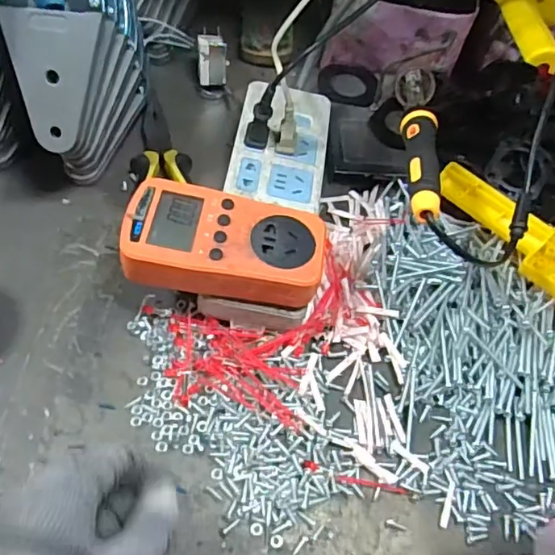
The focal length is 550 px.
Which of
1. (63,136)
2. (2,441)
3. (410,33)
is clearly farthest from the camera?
(410,33)

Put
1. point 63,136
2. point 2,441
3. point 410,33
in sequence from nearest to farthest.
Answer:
1. point 2,441
2. point 63,136
3. point 410,33

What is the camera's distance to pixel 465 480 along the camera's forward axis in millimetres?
360

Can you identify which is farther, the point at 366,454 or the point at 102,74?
the point at 102,74

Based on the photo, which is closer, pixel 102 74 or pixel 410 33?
pixel 102 74

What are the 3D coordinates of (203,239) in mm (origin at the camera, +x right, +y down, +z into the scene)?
(-47, -24, 351)

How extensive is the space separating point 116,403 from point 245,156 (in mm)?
212

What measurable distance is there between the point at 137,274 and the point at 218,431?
11.4cm

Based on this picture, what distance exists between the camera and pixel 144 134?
0.482m

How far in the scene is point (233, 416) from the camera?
1.191 ft

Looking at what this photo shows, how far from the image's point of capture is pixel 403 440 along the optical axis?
0.369 meters

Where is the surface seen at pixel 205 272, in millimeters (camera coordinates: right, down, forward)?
(-45, -3, 342)

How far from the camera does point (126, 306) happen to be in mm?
403

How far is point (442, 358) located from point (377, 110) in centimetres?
24.3

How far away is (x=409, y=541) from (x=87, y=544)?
198 mm

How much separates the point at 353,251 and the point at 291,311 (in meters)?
0.086

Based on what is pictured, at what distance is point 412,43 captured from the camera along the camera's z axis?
522 millimetres

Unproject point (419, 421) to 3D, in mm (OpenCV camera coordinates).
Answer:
(98, 99, 379)

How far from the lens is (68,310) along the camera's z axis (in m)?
0.398

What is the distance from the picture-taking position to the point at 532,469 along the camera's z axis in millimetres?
370

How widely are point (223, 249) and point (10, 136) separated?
236mm

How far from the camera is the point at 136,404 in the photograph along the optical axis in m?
0.365

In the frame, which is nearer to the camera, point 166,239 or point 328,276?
point 166,239
